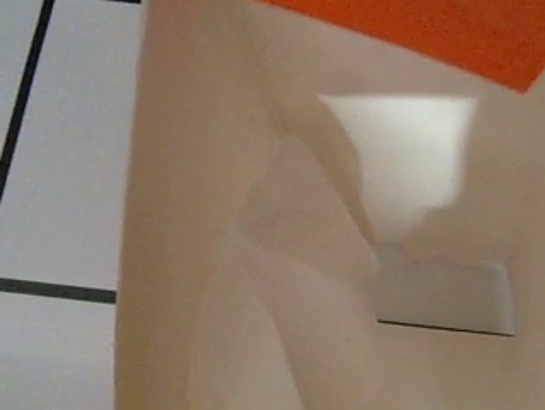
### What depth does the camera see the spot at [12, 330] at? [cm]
Approx. 19.6 cm.

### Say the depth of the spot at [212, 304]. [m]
Approx. 0.193 m.

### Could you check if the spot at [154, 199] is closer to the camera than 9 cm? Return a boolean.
False

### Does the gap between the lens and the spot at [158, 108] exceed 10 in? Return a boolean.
False

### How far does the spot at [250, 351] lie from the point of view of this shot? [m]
Approx. 0.188 m.

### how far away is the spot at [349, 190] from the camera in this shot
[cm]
Approx. 19.9 cm.

